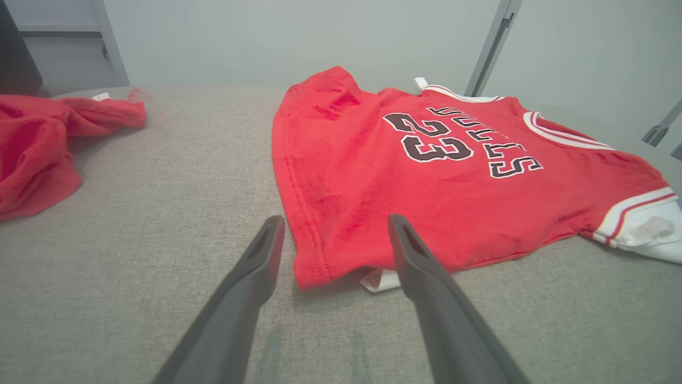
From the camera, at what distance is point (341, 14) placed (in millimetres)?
625

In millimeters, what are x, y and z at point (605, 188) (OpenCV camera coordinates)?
(284, 2, 270)

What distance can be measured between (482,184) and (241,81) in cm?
63.5

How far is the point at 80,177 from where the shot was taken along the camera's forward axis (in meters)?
0.21

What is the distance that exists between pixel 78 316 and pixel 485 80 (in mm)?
992

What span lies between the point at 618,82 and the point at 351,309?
1306 mm

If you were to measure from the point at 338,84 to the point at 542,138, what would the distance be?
0.922 ft

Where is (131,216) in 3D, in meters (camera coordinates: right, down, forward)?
(-0.152, 0.022, 0.190)

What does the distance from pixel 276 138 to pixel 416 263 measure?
0.23 m

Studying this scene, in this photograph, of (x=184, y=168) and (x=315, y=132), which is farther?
(x=315, y=132)

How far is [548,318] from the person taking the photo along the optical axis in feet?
0.58

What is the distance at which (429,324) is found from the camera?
67mm

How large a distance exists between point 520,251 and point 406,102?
9.48 inches

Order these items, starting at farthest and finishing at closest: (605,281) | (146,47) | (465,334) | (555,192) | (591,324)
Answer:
1. (146,47)
2. (555,192)
3. (605,281)
4. (591,324)
5. (465,334)

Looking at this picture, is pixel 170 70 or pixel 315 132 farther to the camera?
pixel 170 70

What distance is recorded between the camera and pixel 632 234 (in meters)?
0.22

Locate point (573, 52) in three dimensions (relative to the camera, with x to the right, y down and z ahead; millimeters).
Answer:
(738, -422, 794)

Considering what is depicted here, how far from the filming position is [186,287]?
159 millimetres

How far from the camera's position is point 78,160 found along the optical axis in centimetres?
23.1

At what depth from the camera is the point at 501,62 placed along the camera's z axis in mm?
784

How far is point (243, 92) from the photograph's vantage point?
0.39 meters

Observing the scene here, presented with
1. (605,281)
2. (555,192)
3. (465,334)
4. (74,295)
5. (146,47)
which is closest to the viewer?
(465,334)

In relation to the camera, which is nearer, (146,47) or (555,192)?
(555,192)
